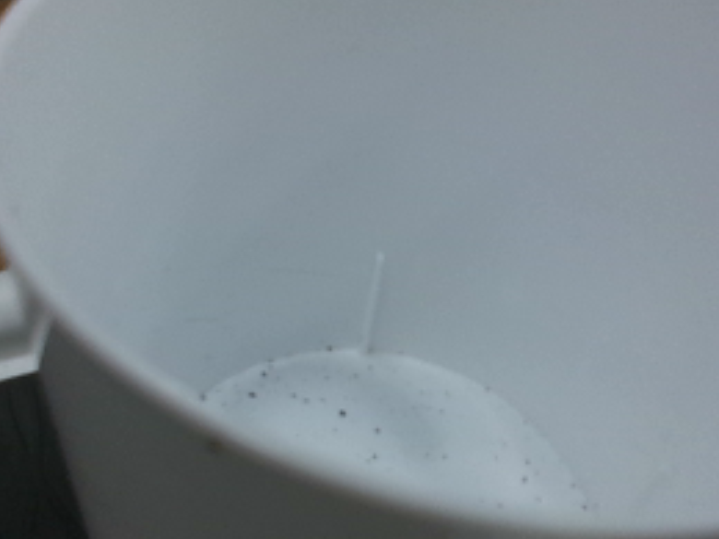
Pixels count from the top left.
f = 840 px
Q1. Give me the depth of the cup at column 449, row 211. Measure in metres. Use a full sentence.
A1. The cup at column 449, row 211 appears at a camera distance of 0.113 m.

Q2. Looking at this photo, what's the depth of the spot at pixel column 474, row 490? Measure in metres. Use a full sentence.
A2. The distance from the camera to the spot at pixel column 474, row 490 is 0.118 m.

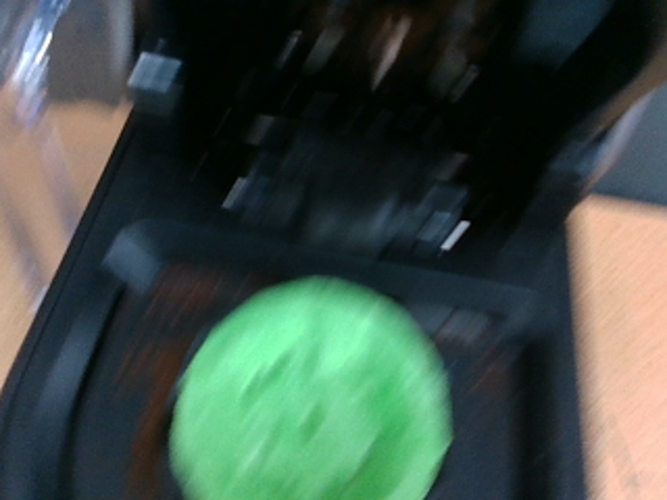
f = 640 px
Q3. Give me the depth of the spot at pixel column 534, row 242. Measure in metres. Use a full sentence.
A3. The spot at pixel column 534, row 242 appears at a camera distance of 0.161 m.

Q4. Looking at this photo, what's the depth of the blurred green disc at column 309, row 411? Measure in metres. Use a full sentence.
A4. The distance from the camera to the blurred green disc at column 309, row 411 is 0.136 m.

